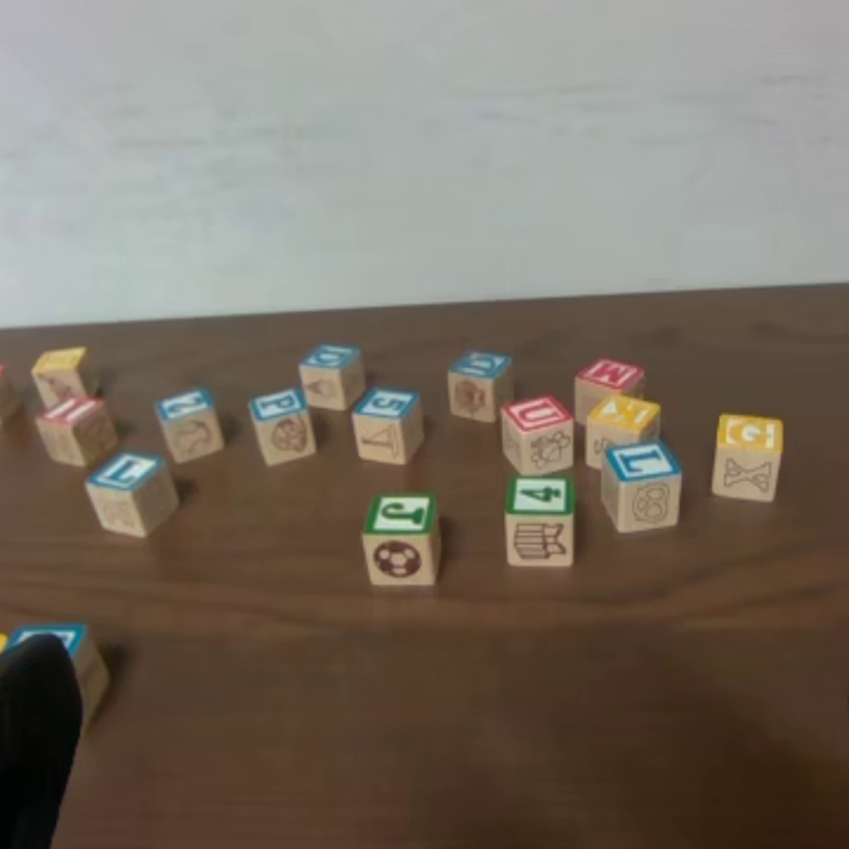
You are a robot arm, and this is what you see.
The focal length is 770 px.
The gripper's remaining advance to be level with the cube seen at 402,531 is 0.21m.
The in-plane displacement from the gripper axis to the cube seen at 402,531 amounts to 0.02m left and 0.11m down.
